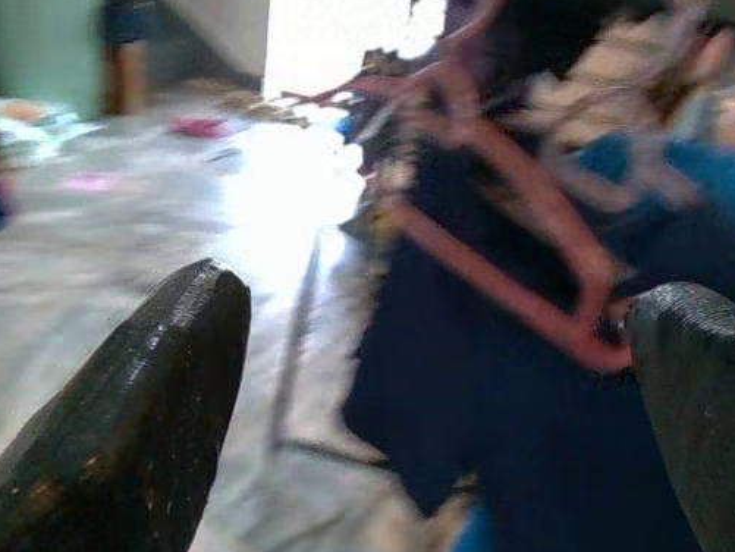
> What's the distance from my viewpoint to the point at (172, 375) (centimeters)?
6.8 cm.
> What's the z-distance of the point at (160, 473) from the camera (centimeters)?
6.8 cm.
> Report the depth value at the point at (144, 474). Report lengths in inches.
2.5 in.
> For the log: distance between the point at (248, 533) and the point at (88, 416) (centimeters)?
94.3 cm.
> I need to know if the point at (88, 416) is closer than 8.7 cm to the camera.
Yes.
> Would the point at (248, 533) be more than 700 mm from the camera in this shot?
Yes.
